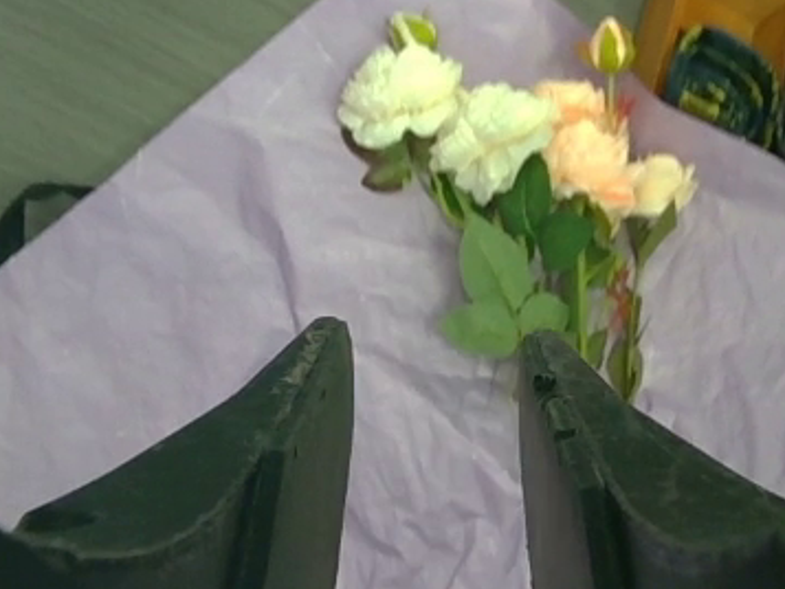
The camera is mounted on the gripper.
Between the cream artificial rose located at 403,84 and the black strap located at 3,247, the nearer to the camera turns out to be the black strap.
Taking depth into account, the cream artificial rose located at 403,84 and the black strap located at 3,247 are 21.7 cm apart.
From the image, the width of the cream artificial rose located at 403,84 is estimated at 6.3 cm.
